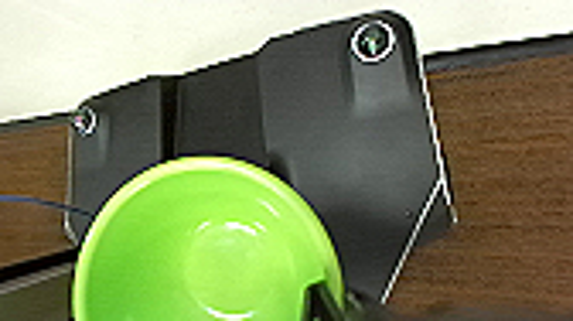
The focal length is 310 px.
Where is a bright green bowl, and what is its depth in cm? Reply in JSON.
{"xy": [206, 247], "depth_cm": 17.7}
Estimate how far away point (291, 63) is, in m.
0.457
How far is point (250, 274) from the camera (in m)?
0.169
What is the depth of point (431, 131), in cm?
38.1
